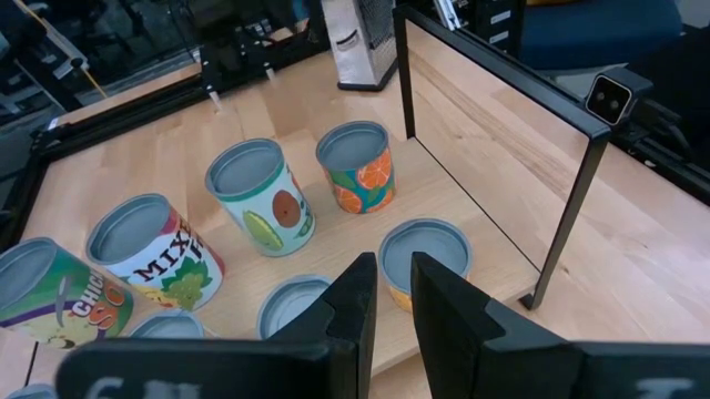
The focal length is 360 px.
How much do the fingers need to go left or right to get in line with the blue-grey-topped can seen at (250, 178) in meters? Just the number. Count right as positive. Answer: -0.095
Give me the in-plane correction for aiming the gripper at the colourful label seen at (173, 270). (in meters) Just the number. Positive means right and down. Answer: -0.149, 0.084
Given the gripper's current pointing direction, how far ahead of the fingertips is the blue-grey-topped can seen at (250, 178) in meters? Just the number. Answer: 0.172
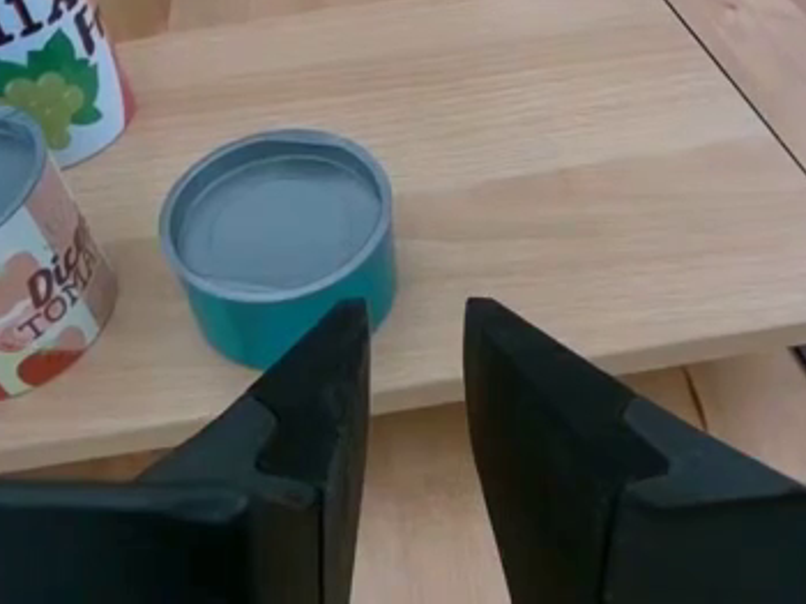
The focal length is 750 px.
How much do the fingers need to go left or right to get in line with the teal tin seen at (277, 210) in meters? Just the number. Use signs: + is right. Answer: -0.029
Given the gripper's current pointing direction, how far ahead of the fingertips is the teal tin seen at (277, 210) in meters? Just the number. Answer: 0.103
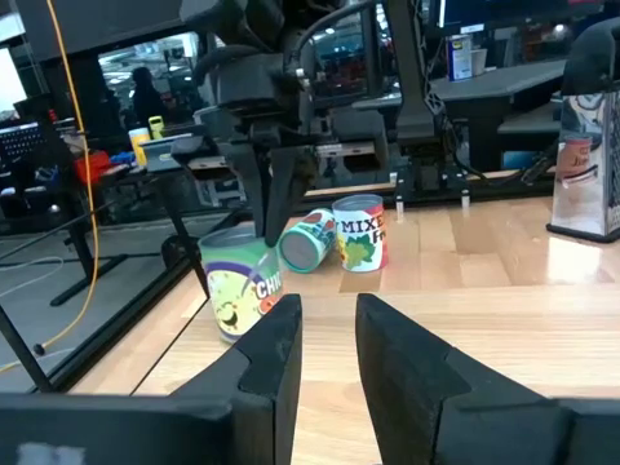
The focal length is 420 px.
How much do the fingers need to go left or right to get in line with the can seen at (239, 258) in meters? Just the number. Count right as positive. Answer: -0.050
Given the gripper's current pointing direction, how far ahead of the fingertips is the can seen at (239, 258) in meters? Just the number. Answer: 0.211
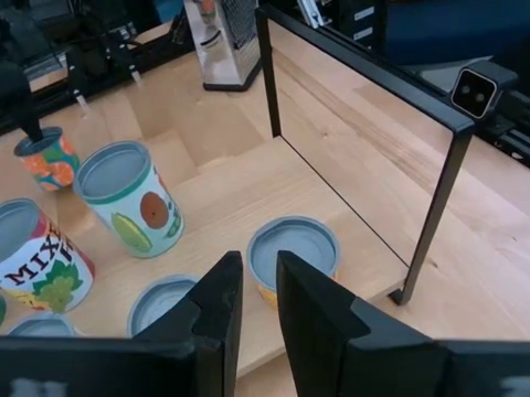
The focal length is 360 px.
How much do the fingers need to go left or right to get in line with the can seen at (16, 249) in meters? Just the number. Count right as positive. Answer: -0.158
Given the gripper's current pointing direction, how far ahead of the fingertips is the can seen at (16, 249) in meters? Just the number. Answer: 0.127
